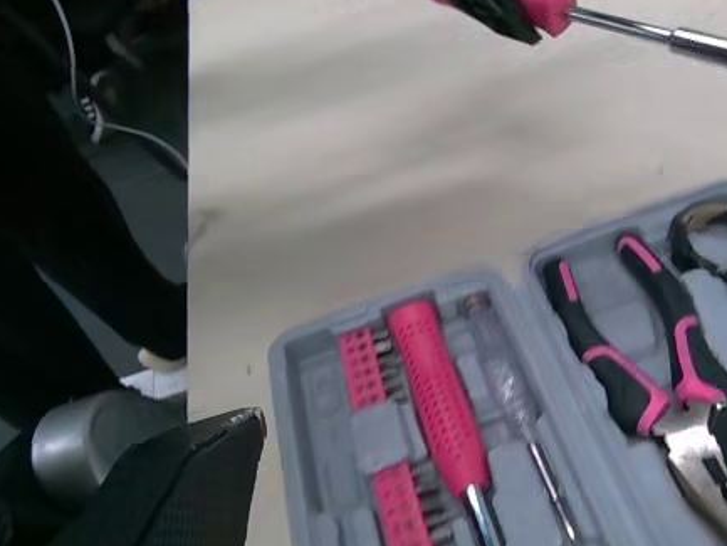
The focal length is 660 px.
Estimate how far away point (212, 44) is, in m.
0.572
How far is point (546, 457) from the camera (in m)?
0.254
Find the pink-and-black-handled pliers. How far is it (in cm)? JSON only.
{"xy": [643, 412], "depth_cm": 25.0}
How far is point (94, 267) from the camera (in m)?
1.018
